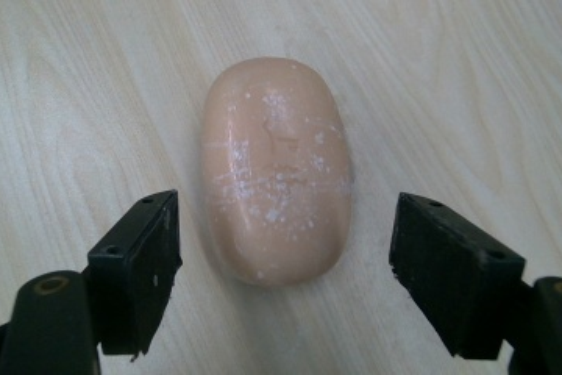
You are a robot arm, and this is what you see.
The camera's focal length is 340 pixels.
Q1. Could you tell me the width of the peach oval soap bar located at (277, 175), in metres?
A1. 0.057 m.

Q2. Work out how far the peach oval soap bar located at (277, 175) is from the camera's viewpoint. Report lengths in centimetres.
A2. 12.4 cm.

